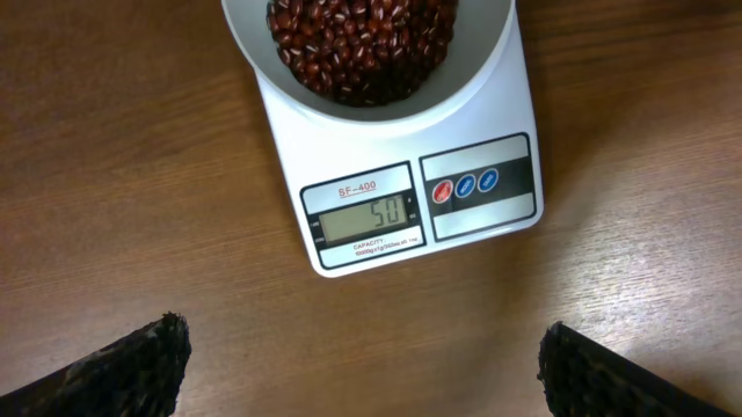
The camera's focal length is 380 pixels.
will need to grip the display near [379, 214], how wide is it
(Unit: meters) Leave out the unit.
0.017
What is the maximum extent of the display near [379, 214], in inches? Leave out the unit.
2.0
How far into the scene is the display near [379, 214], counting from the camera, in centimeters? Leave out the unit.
23.2
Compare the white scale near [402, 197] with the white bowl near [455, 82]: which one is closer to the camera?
white bowl
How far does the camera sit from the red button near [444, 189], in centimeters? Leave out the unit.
23.1
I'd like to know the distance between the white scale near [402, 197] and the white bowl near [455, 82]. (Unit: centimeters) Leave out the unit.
8.2
